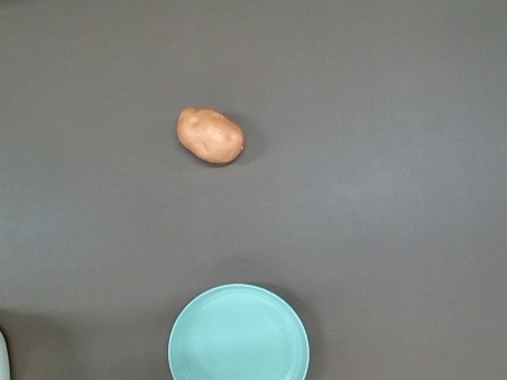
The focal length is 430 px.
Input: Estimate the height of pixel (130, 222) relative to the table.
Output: About 0.0 centimeters
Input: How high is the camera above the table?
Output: About 62.6 centimeters
